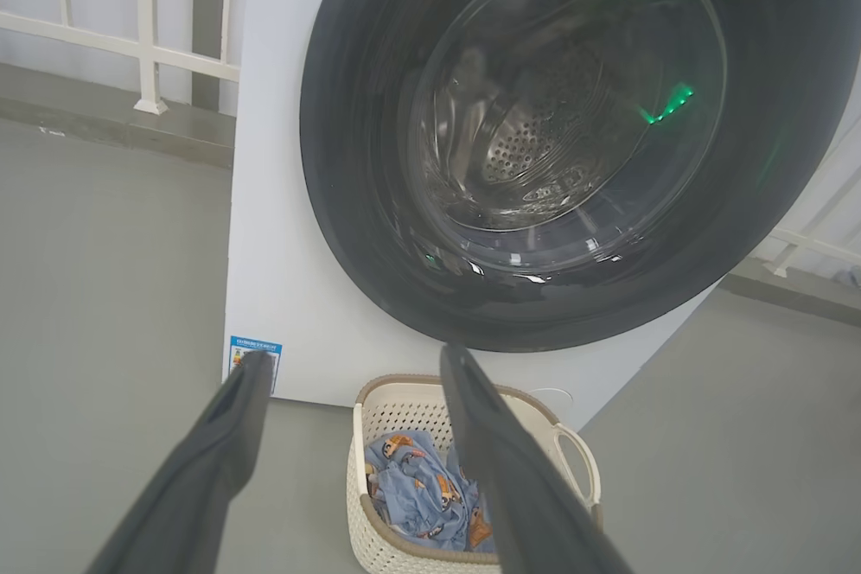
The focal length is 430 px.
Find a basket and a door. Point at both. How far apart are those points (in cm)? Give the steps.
Basket: at (385, 551), depth ≈ 42.4 cm
Door: at (368, 239), depth ≈ 42.3 cm
Difference in the image plane ≈ 30.9 cm
Depth difference = 42.4 − 42.3 = 0.1 cm
Total distance = √(difference in the image plane² + depth difference²) = √(30.9² + 0.1²) = 30.9 cm
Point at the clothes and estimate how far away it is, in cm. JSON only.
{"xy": [417, 492], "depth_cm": 49.0}
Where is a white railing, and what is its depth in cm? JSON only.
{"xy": [148, 49], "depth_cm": 102.2}
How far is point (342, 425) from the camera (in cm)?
62.7
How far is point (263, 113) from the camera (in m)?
0.377
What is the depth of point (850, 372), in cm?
119.6
